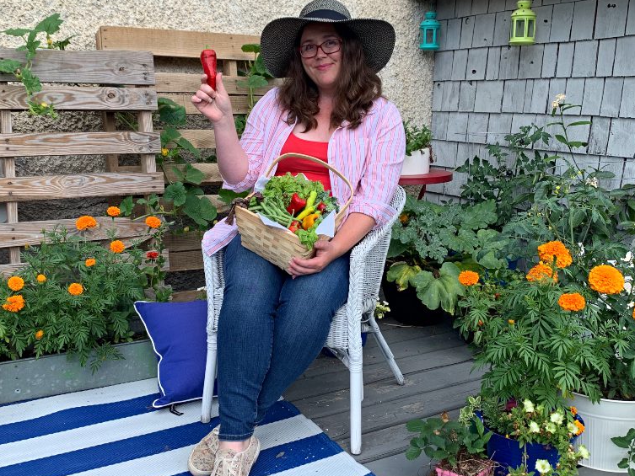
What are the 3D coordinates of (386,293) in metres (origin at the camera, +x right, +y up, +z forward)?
(0.35, -0.28, 3.22)

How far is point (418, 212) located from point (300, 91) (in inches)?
40.3

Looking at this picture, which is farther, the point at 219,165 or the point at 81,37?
the point at 81,37

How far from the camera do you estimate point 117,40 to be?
2801 millimetres

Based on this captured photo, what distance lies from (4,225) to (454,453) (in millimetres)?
1882

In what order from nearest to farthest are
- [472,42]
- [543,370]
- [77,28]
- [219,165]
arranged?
[543,370]
[219,165]
[77,28]
[472,42]

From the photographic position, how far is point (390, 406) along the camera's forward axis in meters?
2.34

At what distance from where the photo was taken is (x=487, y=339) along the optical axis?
1798mm

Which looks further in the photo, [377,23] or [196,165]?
[196,165]

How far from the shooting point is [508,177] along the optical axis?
3.32m

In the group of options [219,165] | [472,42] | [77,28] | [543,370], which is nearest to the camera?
[543,370]

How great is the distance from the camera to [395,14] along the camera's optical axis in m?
3.61

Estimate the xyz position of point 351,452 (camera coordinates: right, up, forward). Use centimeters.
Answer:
(11, -68, 204)

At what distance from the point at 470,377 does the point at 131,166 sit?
182 cm

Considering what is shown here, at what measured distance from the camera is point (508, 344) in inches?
66.6

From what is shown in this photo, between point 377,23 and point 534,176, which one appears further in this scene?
point 534,176

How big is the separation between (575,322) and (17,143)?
210 centimetres

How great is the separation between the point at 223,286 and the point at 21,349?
74cm

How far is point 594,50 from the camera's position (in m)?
2.95

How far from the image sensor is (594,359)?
161cm

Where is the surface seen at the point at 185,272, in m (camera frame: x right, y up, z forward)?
(-0.68, -0.18, 3.27)

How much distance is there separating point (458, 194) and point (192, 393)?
2.08 m

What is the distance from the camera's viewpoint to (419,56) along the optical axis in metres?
3.77
